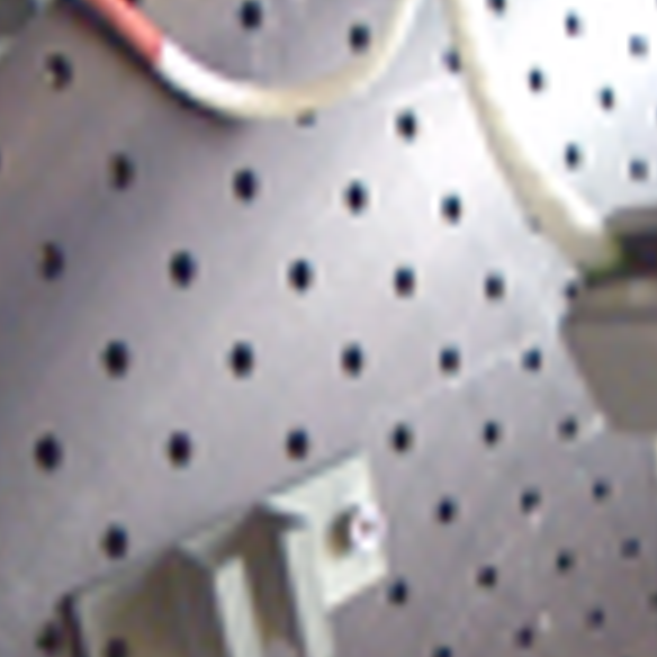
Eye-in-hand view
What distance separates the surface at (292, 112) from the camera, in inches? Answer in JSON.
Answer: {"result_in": 9.6}
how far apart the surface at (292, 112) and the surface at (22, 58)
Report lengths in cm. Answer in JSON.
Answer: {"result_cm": 7.0}
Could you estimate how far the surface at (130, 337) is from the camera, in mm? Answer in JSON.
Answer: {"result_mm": 237}
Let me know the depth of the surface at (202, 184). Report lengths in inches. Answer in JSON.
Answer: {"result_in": 9.7}
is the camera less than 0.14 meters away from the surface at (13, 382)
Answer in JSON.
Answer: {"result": false}
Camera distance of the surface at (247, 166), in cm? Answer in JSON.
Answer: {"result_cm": 25.2}
